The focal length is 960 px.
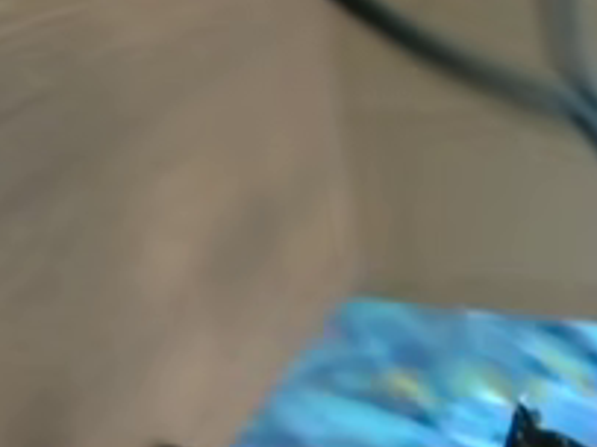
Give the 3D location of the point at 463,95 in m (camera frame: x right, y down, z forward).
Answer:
(0.150, -0.123, 0.968)

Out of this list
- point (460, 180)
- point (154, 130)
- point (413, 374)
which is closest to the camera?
point (154, 130)

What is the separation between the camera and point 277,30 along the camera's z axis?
87.1cm

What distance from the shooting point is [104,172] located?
0.64 meters

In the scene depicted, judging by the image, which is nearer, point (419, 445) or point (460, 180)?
point (460, 180)

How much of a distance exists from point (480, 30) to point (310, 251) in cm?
25.7

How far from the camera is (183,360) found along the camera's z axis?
749mm

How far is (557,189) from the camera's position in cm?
97.6

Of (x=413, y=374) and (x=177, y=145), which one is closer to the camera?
(x=177, y=145)

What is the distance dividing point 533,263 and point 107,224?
20.08 inches

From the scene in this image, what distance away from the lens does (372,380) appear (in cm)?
116.5

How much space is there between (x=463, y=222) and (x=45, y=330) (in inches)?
21.35

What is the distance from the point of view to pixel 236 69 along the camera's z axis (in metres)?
0.80

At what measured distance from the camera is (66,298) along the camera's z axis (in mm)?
607

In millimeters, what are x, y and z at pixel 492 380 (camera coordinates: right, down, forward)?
(191, 161, 1101)

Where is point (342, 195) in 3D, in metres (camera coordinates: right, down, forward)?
(0.041, -0.030, 1.029)

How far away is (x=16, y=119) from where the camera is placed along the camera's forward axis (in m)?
0.55

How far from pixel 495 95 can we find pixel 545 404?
13.12 inches

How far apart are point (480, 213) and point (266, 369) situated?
28.1 cm

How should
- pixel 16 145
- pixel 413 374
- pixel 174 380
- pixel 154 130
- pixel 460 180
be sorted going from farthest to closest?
pixel 413 374
pixel 460 180
pixel 174 380
pixel 154 130
pixel 16 145

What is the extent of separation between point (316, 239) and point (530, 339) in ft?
0.81

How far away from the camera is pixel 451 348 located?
43.45 inches

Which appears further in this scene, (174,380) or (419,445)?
(419,445)
